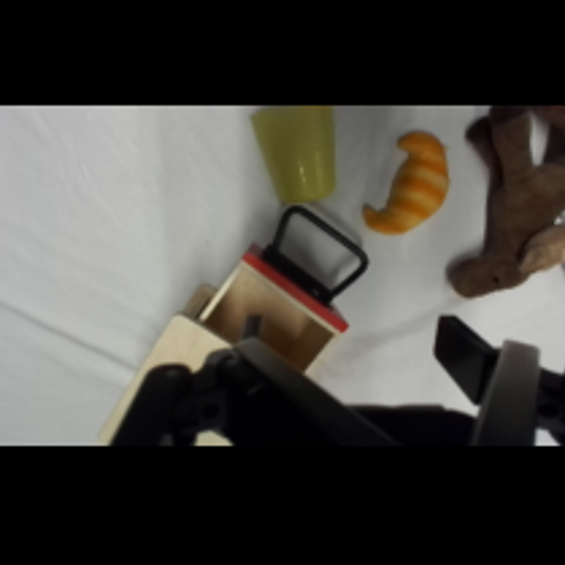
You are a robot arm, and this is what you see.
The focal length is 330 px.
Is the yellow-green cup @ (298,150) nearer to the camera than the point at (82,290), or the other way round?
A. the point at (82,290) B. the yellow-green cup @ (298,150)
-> B
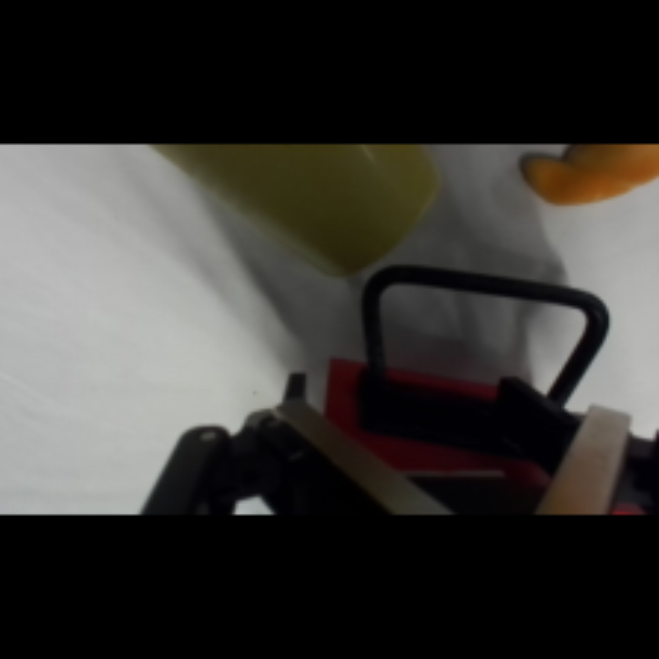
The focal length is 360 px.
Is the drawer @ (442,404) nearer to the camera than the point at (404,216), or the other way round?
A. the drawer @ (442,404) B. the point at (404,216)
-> B
